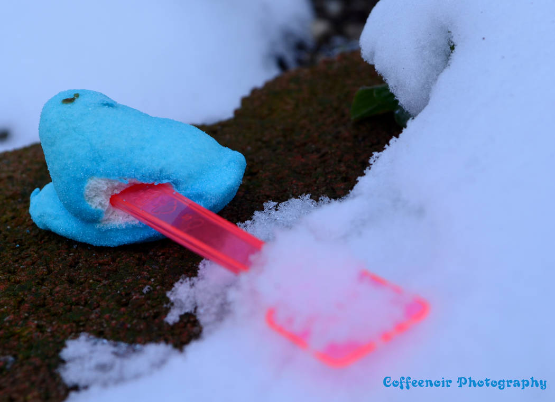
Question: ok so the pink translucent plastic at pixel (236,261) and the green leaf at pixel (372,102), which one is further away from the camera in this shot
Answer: The green leaf is the more distant one.

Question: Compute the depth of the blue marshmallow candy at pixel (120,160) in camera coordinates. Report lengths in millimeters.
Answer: It's roughly 152 mm from the lens.

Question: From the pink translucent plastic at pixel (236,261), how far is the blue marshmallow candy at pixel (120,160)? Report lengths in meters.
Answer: Somewhere around 0.035 m.

